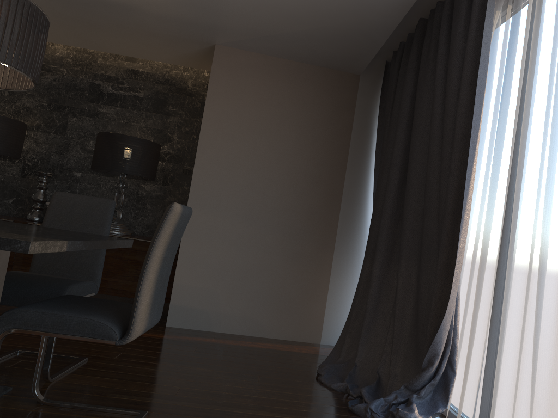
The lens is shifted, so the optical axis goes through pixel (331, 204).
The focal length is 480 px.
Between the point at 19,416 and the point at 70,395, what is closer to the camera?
the point at 19,416

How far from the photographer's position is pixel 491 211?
8.33ft

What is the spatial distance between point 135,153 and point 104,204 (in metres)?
1.72

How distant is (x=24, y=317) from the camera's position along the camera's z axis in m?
1.78

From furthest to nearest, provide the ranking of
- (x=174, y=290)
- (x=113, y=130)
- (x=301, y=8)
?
(x=113, y=130)
(x=174, y=290)
(x=301, y=8)

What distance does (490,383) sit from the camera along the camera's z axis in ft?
7.72

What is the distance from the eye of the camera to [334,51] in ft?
13.3

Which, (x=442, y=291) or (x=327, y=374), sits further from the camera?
(x=327, y=374)

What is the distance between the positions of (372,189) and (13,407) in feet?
10.3

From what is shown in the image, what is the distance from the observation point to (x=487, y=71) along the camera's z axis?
2593 millimetres

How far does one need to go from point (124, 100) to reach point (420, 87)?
3321 mm

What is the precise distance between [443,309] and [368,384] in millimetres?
772

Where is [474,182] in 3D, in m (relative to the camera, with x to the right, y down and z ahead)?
(0.83, -0.13, 2.77)

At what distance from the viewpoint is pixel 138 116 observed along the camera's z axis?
5.10 meters

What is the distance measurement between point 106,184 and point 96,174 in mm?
149

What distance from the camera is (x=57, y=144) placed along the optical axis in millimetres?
4999

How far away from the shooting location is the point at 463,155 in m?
2.66

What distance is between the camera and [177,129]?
5.14 meters

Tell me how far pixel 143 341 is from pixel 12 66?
216 centimetres

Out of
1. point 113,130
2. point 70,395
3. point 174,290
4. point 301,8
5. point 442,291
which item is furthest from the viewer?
point 113,130

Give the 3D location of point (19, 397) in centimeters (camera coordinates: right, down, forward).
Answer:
(-142, 87, 217)

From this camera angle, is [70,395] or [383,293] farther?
[383,293]

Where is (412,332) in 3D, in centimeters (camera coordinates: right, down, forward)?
(50, 81, 301)
